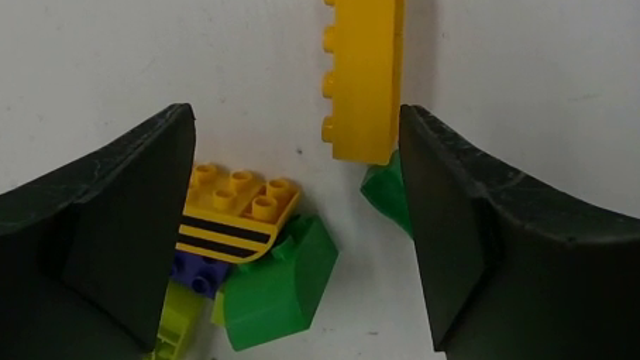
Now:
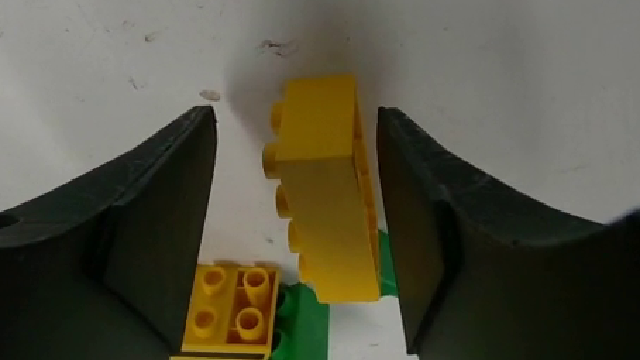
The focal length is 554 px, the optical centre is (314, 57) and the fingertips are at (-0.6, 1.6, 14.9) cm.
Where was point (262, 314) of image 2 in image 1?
[278, 202]
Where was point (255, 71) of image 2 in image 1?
out of view
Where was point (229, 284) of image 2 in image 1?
[252, 184]
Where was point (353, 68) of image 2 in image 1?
out of view
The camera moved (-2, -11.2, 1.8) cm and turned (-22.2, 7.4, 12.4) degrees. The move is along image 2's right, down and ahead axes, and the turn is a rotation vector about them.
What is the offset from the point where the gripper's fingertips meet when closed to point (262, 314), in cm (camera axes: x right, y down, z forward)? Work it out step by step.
Same point in image 1: (278, 202)
Lens distortion: small
Without the rotation = (278, 202) rotated by (22.2, -7.4, -12.4) degrees = (215, -2)
Parallax in y = -2 - 314 = -316 px
Pixels from centre = -2 - 57 = -59 px
Depth = (focal length * move down - pixels from centre * move ahead) / parallax = (554 * (-11.2) - (-59) * 1.8) / (-316) = (-6204.8 - (-106.2)) / (-316) = -6098.6 / (-316) = 19.3 cm
Right of the camera = (x - centre x) * depth / focal length = (262 - 314) * 19.3 / 554 = -1.8 cm
Down from the camera = (y - centre y) * depth / focal length = (314 - 57) * 19.3 / 554 = 9.0 cm
Offset = (right, down, depth) - fingertips = (-1.8, 9.0, 19.3) - (-0.6, 1.6, 14.9) = (-1.2, 7.4, 4.4) cm
Between the fingers? no
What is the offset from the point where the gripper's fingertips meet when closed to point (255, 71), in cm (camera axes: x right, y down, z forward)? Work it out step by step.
Same point in image 1: out of view, so can't triangulate
Estimated depth ~ 15.5 cm
Right of the camera = (x - centre x) * depth / focal length = (255 - 314) * 15.5 / 554 = -1.7 cm
Down from the camera = (y - centre y) * depth / focal length = (71 - 57) * 15.5 / 554 = 0.4 cm
Offset = (right, down, depth) - fingertips = (-1.7, 0.4, 15.5) - (-0.6, 1.6, 14.9) = (-1.1, -1.2, 0.6) cm
Between the fingers? maybe
